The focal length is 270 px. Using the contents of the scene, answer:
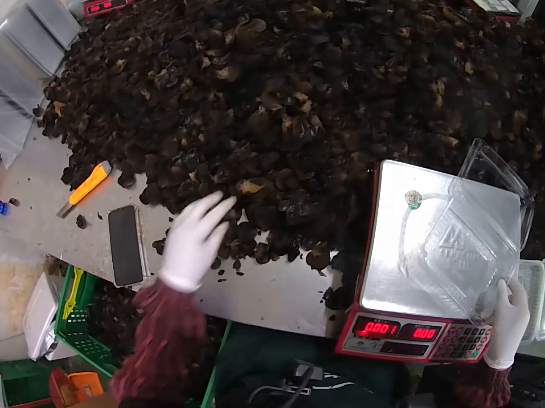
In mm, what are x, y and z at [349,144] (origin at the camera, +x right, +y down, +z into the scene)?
(146, -109, 489)

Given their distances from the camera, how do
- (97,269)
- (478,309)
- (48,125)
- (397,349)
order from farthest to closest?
1. (48,125)
2. (97,269)
3. (397,349)
4. (478,309)

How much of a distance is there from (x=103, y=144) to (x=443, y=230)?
0.711 meters

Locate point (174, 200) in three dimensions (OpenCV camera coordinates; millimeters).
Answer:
(-186, -6, 499)

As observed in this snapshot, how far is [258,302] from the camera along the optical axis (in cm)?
45.6

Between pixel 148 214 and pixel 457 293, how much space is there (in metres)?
0.583

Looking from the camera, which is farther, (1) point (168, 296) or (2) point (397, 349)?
(2) point (397, 349)

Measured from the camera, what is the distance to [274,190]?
1.500 feet

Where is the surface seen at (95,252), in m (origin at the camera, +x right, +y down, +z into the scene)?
(-0.388, 0.113, 0.510)

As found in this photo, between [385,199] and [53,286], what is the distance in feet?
5.151

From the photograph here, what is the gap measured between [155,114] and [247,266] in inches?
13.82

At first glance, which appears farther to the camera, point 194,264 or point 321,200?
point 321,200

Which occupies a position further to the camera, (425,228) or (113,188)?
(113,188)

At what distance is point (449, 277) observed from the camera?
1.091 ft

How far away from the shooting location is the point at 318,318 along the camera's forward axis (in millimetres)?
437

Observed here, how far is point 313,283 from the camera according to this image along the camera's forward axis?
0.457 meters

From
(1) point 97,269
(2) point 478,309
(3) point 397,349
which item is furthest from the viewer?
(1) point 97,269

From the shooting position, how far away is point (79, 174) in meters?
0.545

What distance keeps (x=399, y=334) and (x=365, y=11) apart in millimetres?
556

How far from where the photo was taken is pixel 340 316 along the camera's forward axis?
43.8cm

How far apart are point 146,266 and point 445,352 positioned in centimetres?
57.7

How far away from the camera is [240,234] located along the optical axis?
1.533ft

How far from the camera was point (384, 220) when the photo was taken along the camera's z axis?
1.209ft
